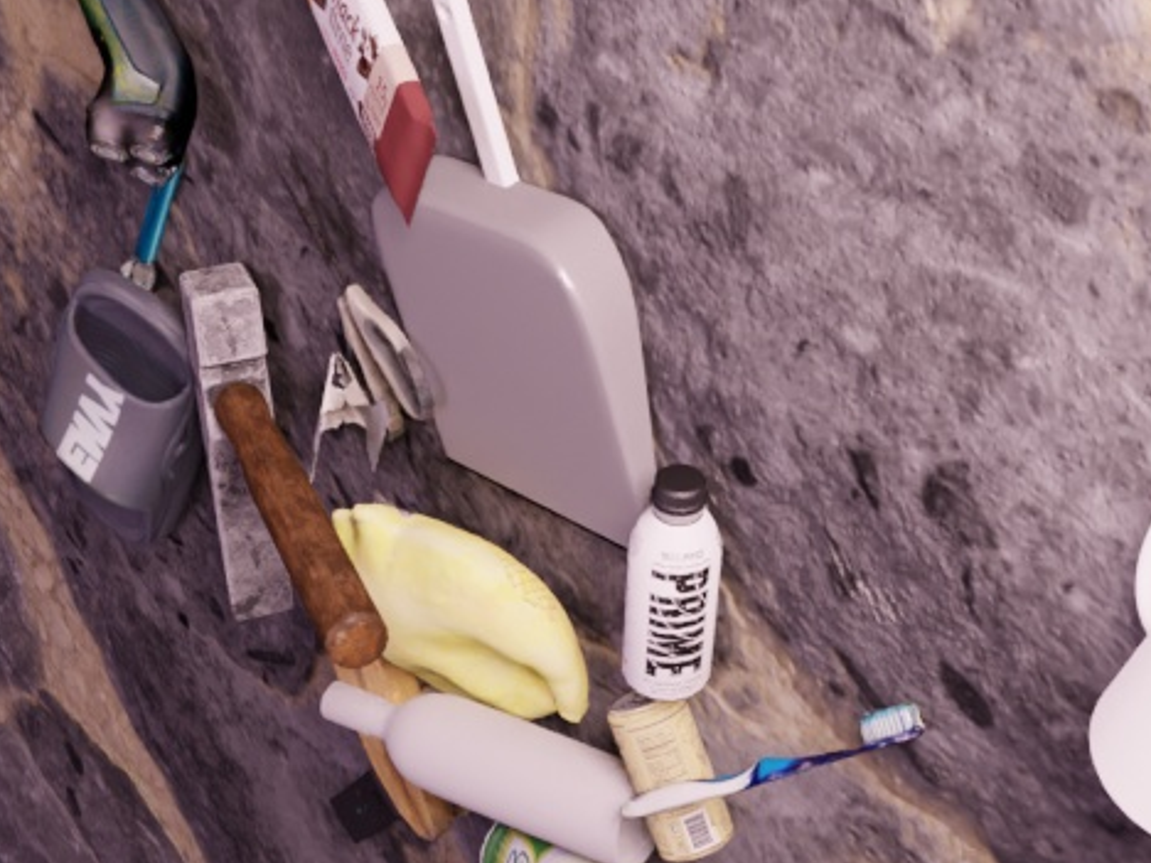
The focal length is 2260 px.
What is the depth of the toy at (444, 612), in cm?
115.4
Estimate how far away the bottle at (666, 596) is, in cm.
99.7
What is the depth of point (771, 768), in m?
0.992
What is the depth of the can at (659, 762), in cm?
107.9
